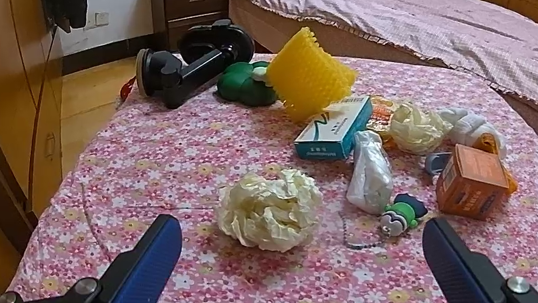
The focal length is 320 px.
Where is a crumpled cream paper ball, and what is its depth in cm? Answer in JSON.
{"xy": [270, 209], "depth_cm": 19.9}
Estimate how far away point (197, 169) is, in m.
0.28
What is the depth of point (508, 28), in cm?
132.6
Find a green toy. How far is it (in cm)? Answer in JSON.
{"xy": [245, 84], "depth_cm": 37.7}
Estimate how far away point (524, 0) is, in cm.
237.1
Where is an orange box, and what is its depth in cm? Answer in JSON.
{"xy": [473, 188], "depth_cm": 23.3}
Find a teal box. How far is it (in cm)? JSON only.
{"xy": [333, 127], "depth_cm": 29.9}
